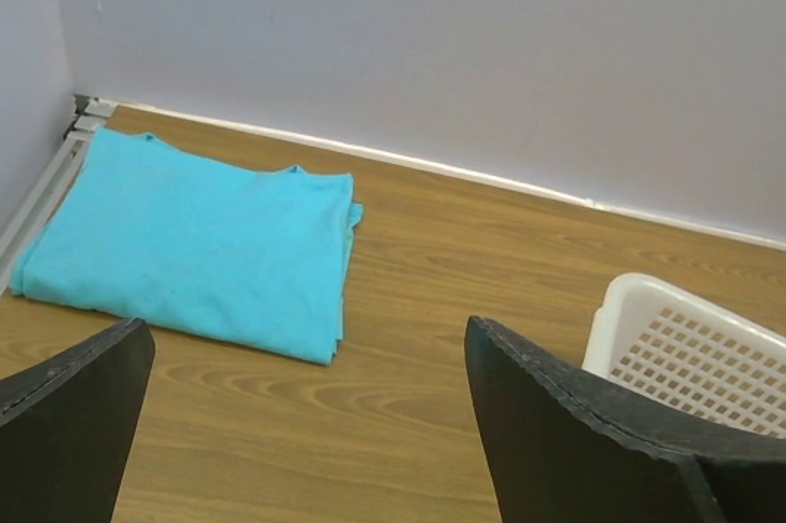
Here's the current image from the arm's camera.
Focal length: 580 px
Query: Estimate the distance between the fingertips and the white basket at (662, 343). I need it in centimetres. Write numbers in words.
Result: Forty-three centimetres.
